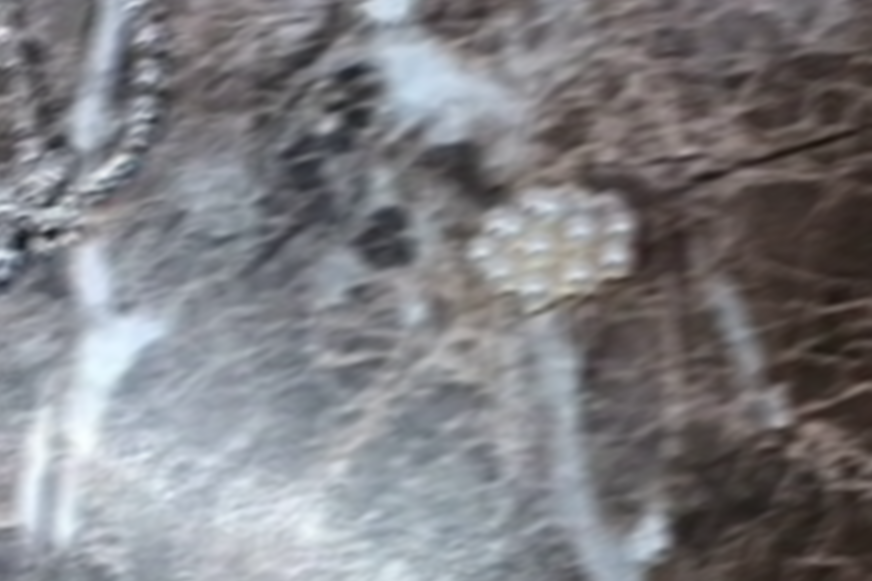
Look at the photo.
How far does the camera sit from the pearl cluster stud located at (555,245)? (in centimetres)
8.3 centimeters.
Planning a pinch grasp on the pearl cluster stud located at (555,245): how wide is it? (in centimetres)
1.3 centimeters.
